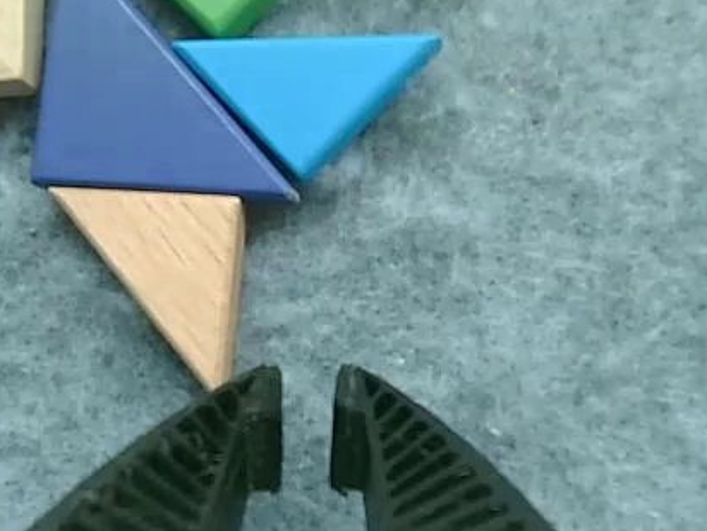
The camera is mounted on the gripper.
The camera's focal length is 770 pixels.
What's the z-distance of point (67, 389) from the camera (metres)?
About 0.136 m.

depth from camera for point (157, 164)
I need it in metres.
About 0.132 m.

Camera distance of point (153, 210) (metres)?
About 0.131 m.

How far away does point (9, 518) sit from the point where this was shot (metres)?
About 0.134 m.

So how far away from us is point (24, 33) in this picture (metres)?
About 0.136 m.

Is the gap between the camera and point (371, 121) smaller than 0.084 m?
No.

